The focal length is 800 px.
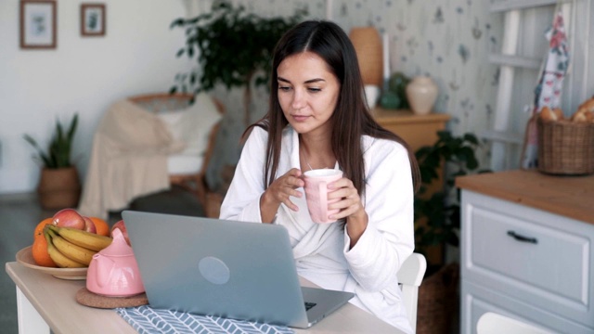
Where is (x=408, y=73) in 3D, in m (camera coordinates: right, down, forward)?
(0.56, -0.47, 4.04)

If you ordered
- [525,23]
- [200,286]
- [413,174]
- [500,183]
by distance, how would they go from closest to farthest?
[200,286]
[413,174]
[500,183]
[525,23]

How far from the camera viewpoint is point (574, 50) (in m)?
3.00

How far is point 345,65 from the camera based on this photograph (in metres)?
1.93

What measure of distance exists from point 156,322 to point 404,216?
67cm

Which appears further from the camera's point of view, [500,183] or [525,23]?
[525,23]

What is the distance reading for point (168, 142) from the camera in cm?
617

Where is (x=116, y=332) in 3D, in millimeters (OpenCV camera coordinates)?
(-329, 302, 1463)

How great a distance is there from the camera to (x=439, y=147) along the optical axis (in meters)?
3.36

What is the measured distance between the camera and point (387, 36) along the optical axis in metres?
4.07

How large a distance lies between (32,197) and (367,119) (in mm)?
5094

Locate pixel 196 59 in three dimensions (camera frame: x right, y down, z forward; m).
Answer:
(-0.88, -0.94, 7.01)

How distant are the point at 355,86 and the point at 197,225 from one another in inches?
27.2

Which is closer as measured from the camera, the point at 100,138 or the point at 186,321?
the point at 186,321

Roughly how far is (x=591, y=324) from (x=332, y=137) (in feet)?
3.14

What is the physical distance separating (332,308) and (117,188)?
4442 millimetres

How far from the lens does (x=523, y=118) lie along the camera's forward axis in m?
3.31

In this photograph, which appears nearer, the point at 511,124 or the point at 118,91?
the point at 511,124

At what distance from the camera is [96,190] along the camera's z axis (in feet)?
19.1

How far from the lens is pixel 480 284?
9.04 ft

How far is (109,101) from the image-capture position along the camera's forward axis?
698 cm

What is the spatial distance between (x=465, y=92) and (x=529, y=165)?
79 cm

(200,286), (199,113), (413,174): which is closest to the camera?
(200,286)
